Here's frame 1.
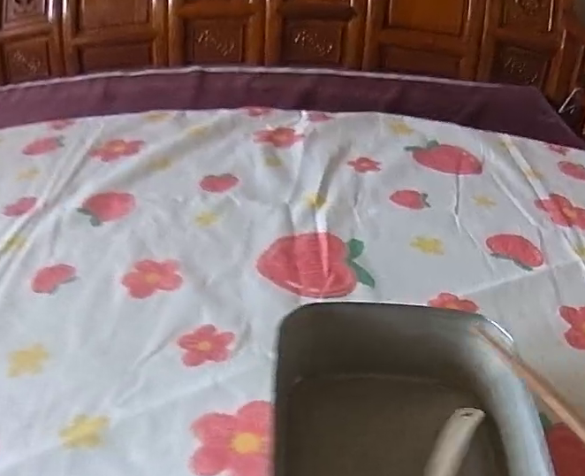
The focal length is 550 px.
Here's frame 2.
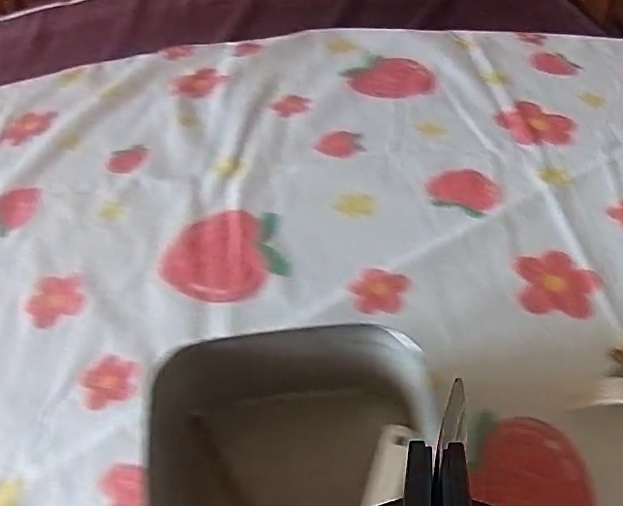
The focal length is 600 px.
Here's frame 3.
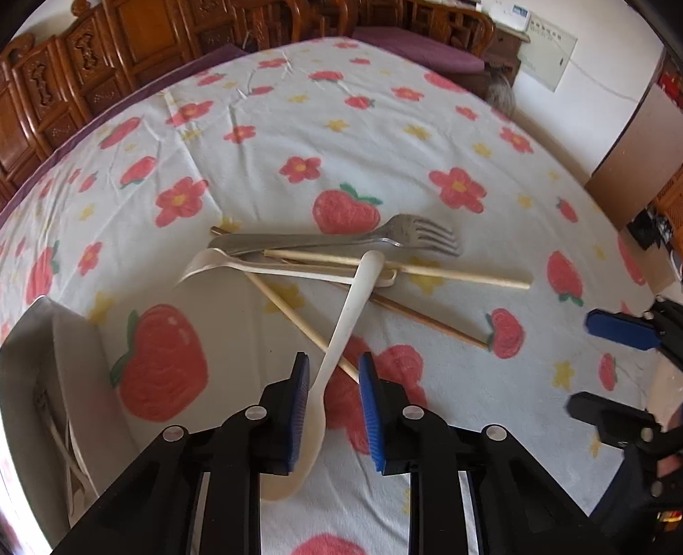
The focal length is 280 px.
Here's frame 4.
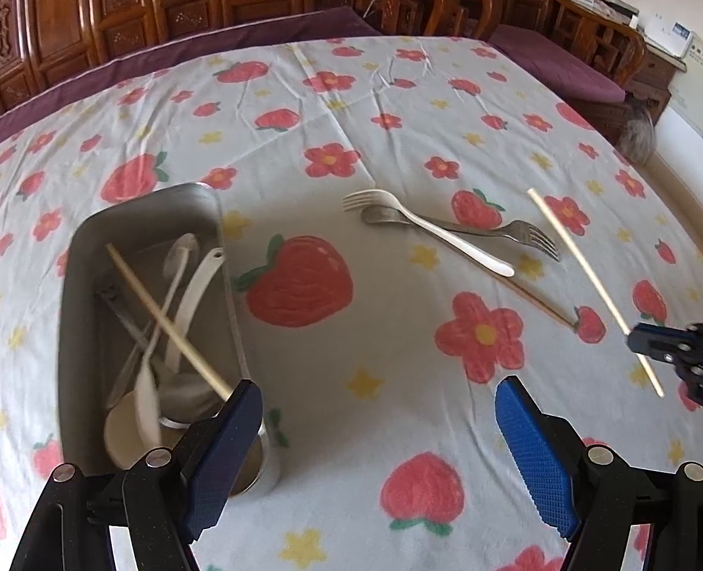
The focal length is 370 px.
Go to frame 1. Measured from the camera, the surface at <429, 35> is one hundred nineteen centimetres away.
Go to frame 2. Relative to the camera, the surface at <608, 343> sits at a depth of thirty-one centimetres.
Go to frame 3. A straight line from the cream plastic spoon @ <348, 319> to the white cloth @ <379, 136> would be nineteen centimetres long.
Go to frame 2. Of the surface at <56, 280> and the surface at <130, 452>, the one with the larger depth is the surface at <56, 280>.
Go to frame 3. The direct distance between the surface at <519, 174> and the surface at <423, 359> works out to twenty-four centimetres.
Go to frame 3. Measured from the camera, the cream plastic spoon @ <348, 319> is fifteen centimetres away.
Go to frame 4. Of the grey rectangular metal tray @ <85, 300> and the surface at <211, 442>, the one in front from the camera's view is the surface at <211, 442>.
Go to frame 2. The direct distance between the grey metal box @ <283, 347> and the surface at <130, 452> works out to ten centimetres.
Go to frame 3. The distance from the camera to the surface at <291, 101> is twenty-eight centimetres.
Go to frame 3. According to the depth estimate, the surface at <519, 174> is twenty-four centimetres from the camera.
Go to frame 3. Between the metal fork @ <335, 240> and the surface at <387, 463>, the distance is fourteen centimetres.
